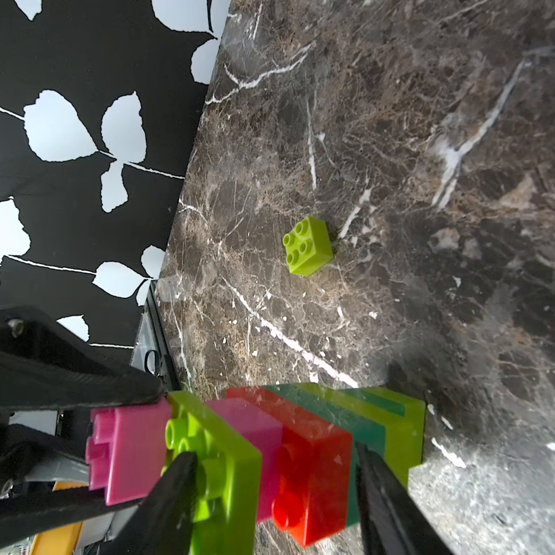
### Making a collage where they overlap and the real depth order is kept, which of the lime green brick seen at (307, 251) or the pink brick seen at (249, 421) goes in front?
the pink brick

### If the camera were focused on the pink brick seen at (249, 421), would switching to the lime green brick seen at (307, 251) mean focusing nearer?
no

